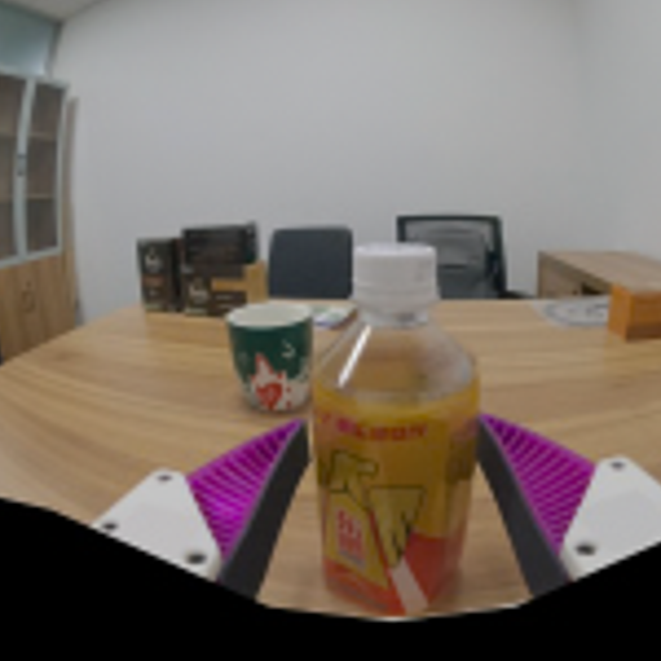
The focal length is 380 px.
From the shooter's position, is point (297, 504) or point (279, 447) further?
point (297, 504)

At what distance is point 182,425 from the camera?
358 millimetres

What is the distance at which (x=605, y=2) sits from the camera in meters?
0.955

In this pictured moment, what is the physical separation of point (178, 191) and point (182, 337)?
170.4cm

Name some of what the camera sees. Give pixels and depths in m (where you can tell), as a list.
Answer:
- bookshelf (24,187)
- clear plastic bottle (398,451)
- wooden table (99,407): 0.374 m
- cardboard box (645,306): 0.446 m

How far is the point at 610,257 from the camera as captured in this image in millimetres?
1232

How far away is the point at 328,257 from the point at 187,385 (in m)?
1.308

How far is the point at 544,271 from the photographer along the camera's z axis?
52.30 inches

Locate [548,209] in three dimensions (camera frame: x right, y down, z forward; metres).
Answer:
(1.137, -0.616, 1.715)

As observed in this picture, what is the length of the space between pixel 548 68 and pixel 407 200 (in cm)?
112.8

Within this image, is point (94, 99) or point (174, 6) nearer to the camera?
point (174, 6)

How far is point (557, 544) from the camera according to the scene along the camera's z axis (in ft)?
0.213

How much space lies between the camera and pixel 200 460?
305mm

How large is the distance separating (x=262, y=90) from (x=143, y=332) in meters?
1.697

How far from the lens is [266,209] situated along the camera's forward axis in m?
1.946

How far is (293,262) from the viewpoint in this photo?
5.634 feet

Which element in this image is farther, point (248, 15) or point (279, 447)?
point (248, 15)

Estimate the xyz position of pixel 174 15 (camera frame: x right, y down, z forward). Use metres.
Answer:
(-1.128, -1.892, 1.657)
